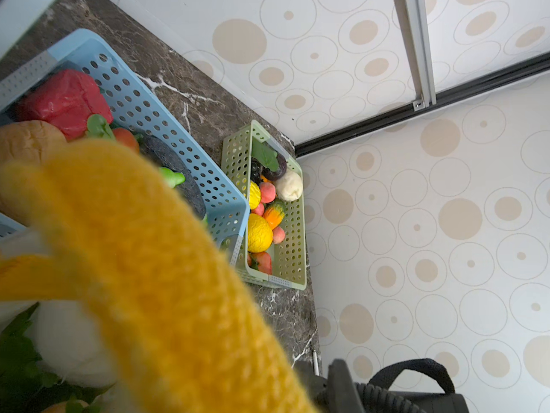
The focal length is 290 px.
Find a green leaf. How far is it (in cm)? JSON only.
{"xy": [263, 152], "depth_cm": 56.5}
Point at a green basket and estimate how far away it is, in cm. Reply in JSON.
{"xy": [288, 256], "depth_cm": 66.9}
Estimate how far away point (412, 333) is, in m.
0.782
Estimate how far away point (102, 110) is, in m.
0.328
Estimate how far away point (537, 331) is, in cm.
66.9
